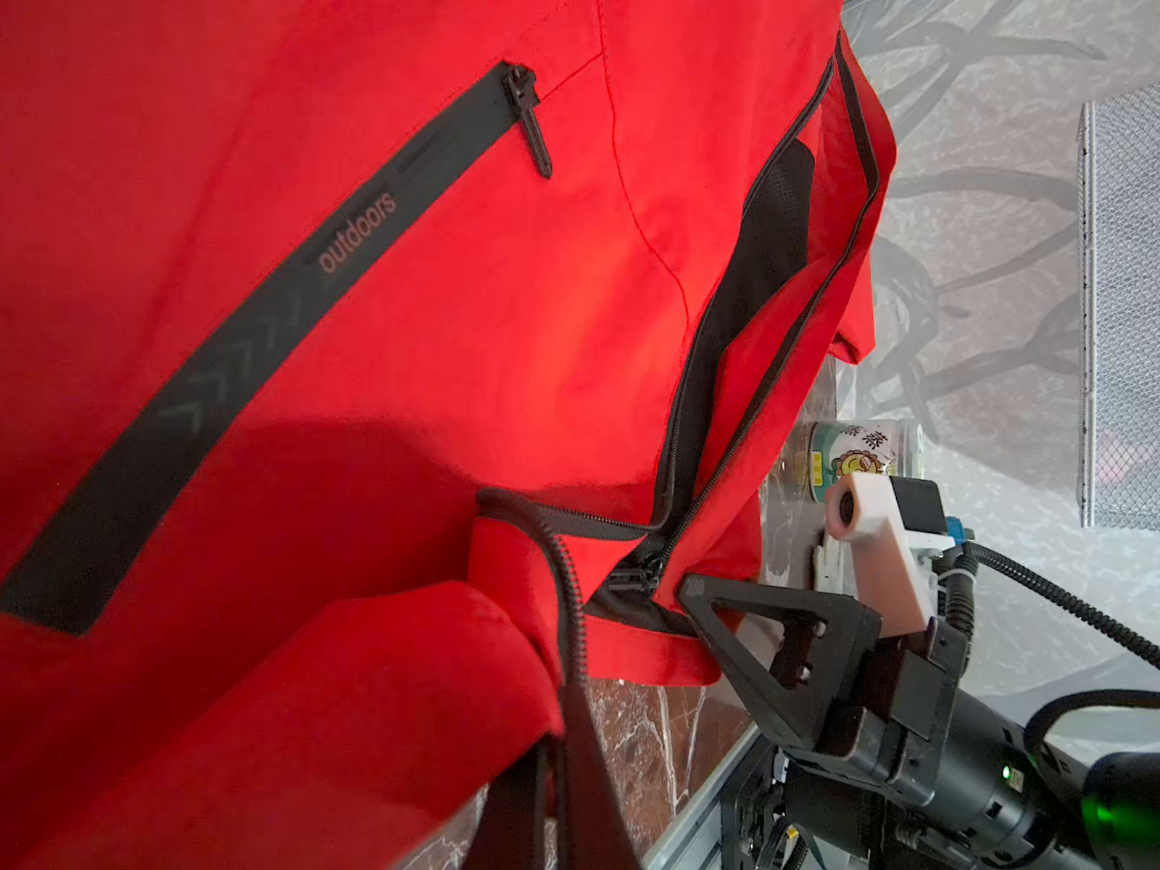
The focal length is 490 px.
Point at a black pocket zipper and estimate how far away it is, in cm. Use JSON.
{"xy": [69, 572], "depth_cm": 8.2}
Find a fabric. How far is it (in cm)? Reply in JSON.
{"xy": [117, 164], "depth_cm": 8.7}
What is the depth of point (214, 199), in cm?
9.8
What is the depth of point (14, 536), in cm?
7.8
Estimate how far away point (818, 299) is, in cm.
26.7
